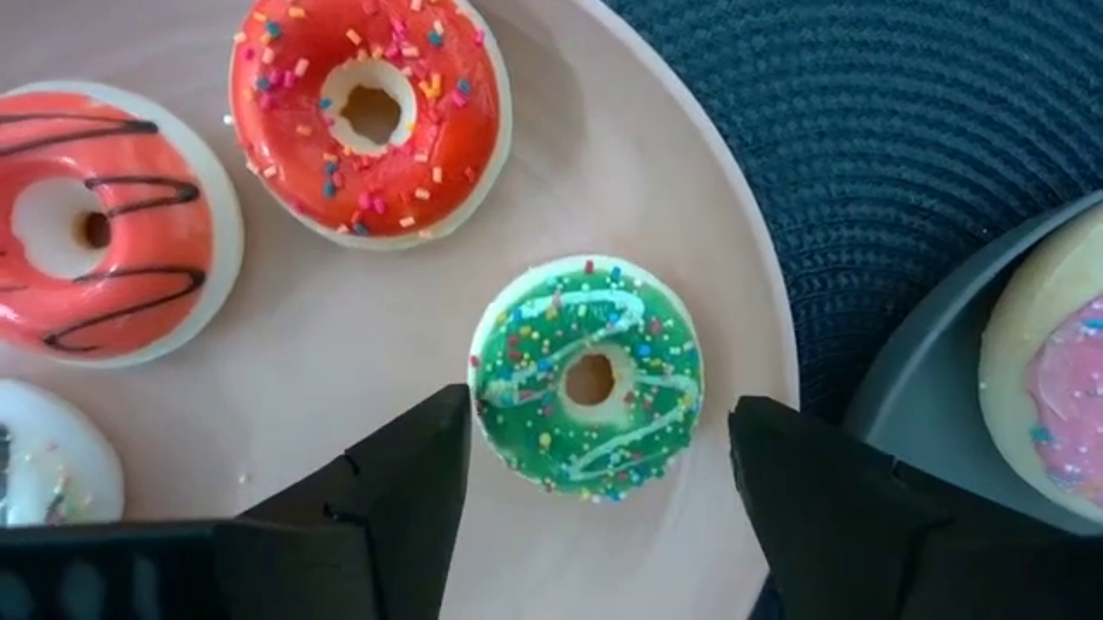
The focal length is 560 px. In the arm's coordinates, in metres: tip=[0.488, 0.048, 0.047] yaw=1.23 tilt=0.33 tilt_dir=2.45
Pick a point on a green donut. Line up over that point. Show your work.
Green donut: at (588, 378)
Spot straight below the gripper: (604, 409)
Offset right in the picture ~ -0.002 m
Offset up in the picture ~ 0.005 m
Picture right, in the arm's axes = (cos(yaw), sin(yaw)) = (cos(1.23), sin(1.23)) = (0.334, 0.942)
Picture up, in the arm's axes = (-sin(yaw), cos(yaw)) = (-0.942, 0.334)
Move = offset right * picture right + offset up * picture up = -0.002 * (0.334, 0.942) + 0.005 * (-0.942, 0.334) = (-0.005, 0.000) m
New position = tip + move = (0.488, 0.048) + (-0.005, 0.000) = (0.483, 0.048) m
Length of the move = sqrt((-0.005)**2 + 0.000**2) = 0.005 m
Lined up before the move (within 0.02 m)? 0.005 < 0.02, so yes
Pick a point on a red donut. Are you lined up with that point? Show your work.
Red donut: at (367, 114)
Spot straight below the gripper: (604, 409)
Offset right in the picture ~ -0.044 m
Offset up in the picture ~ 0.055 m
Picture right, in the arm's axes = (cos(yaw), sin(yaw)) = (cos(1.23), sin(1.23)) = (0.334, 0.942)
Picture up, in the arm's axes = (-sin(yaw), cos(yaw)) = (-0.942, 0.334)
Move = offset right * picture right + offset up * picture up = -0.044 * (0.334, 0.942) + 0.055 * (-0.942, 0.334) = (-0.067, -0.023) m
New position = tip + move = (0.488, 0.048) + (-0.067, -0.023) = (0.421, 0.025) m
Length of the move = sqrt((-0.067)**2 + (-0.023)**2) = 0.071 m
Lined up (within 0.02 m)? 0.071 >= 0.02, so no
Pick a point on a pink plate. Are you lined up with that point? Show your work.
Pink plate: at (691, 224)
Spot straight below the gripper: (604, 409)
Offset right in the picture ~ 0.018 m
Offset up in the picture ~ 0.037 m
Picture right, in the arm's axes = (cos(yaw), sin(yaw)) = (cos(1.23), sin(1.23)) = (0.334, 0.942)
Picture up, in the arm's axes = (-sin(yaw), cos(yaw)) = (-0.942, 0.334)
Move = offset right * picture right + offset up * picture up = 0.018 * (0.334, 0.942) + 0.037 * (-0.942, 0.334) = (-0.029, 0.029) m
New position = tip + move = (0.488, 0.048) + (-0.029, 0.029) = (0.459, 0.077) m
Length of the move = sqrt((-0.029)**2 + 0.029**2) = 0.041 m
Lined up (within 0.02 m)? 0.041 >= 0.02, so no
